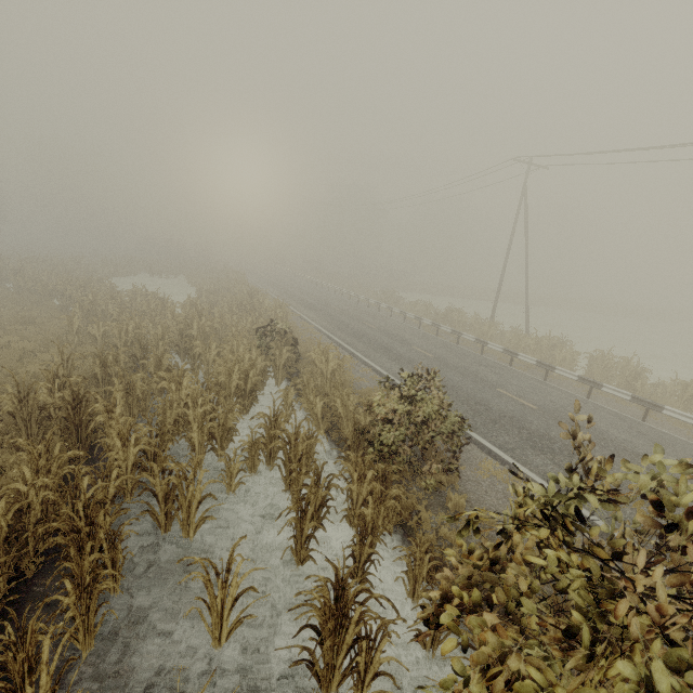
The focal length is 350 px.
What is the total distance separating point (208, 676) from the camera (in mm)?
4379

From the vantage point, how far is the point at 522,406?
1236cm

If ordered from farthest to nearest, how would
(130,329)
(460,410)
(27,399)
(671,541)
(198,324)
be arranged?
(198,324) > (130,329) > (460,410) > (27,399) > (671,541)

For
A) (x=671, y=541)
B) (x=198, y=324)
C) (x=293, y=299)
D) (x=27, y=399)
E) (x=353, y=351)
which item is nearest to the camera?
(x=671, y=541)

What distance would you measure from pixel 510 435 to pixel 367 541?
6.69 m

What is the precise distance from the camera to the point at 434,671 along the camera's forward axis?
476cm

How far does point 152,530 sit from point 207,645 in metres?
2.44

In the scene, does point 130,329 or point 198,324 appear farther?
point 198,324

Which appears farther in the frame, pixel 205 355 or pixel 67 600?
pixel 205 355

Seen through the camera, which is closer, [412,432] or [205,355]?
[412,432]

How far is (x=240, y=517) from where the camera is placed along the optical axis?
22.7 ft

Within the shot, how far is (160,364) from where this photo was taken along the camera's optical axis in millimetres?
10844

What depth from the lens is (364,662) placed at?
4012 mm

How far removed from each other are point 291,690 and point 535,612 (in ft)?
10.9

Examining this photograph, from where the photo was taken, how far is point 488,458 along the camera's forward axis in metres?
9.28

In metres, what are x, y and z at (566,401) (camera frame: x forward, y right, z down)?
(13.49, 8.58, 2.13)

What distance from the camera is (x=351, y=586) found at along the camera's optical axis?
4.22 metres

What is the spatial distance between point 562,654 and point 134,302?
2125 cm

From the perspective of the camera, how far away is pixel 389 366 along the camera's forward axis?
15406mm

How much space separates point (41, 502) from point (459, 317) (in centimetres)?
2268
